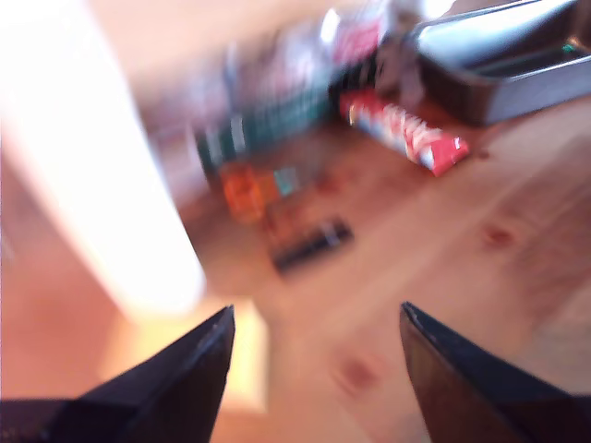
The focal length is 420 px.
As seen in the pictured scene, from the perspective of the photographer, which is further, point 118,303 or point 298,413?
point 118,303

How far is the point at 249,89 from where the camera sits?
1.332 feet

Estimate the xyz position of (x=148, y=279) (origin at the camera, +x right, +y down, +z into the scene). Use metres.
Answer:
(-0.110, 0.034, 0.292)

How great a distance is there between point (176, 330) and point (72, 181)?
0.119 m

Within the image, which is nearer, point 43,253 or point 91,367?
point 91,367

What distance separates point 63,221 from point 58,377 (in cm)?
13.2

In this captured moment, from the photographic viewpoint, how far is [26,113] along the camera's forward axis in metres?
0.204

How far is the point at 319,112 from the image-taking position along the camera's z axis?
1.506 feet

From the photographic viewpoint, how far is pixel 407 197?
384mm

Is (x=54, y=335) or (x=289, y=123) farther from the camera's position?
(x=289, y=123)

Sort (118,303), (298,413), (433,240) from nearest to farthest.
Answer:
(298,413) < (118,303) < (433,240)

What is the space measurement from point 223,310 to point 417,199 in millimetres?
288

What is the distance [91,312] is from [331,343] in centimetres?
19.9

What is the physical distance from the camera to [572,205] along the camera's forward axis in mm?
350

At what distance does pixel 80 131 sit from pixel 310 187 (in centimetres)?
23.0

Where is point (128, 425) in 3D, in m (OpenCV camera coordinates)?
(-0.031, 0.034, 0.072)

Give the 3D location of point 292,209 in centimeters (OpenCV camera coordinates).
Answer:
(-1.3, -2.0, 39.5)

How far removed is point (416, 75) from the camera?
1.553ft

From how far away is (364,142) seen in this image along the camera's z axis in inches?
17.95

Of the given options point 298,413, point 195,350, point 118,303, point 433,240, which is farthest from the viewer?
point 433,240

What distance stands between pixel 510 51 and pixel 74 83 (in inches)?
19.50

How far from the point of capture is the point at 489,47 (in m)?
0.501

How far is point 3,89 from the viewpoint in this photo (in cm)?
19.6
